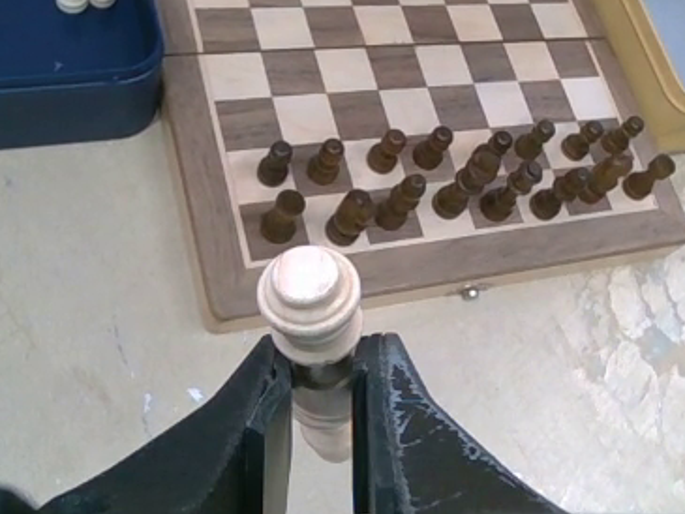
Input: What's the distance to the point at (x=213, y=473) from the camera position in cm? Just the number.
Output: 8.4
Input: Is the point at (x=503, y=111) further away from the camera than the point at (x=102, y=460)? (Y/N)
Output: Y
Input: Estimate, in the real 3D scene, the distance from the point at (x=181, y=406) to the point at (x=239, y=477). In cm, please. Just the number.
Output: 30.0
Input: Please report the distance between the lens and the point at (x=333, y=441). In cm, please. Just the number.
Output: 15.2
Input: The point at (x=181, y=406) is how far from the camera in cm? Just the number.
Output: 37.6
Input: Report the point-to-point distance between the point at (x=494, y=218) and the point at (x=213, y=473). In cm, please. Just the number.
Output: 36.4
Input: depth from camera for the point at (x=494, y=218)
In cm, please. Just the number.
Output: 43.3
